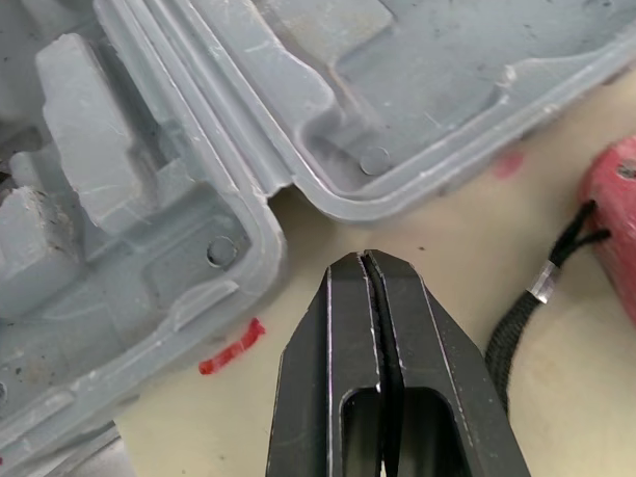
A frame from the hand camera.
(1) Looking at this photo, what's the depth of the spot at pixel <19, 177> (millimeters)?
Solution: 121 mm
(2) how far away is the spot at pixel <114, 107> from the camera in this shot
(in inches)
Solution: 4.4 in
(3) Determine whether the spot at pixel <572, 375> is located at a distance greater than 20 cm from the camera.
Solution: nope
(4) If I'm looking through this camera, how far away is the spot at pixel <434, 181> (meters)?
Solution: 0.087 m
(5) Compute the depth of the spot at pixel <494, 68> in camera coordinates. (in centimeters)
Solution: 11.1 cm
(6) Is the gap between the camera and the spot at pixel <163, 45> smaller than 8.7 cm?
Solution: nope
